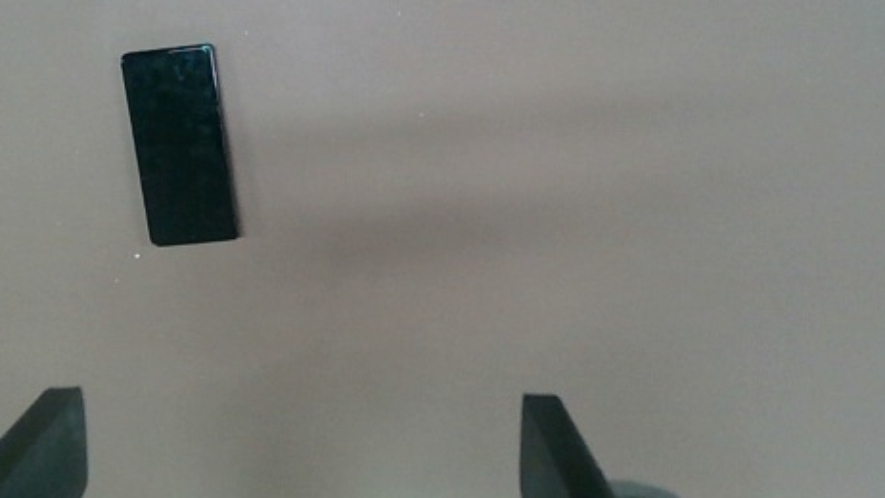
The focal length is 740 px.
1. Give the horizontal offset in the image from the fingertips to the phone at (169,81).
13.2 cm to the left
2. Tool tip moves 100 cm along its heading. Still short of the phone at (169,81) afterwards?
no
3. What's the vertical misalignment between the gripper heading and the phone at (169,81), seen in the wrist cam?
5.8 cm up
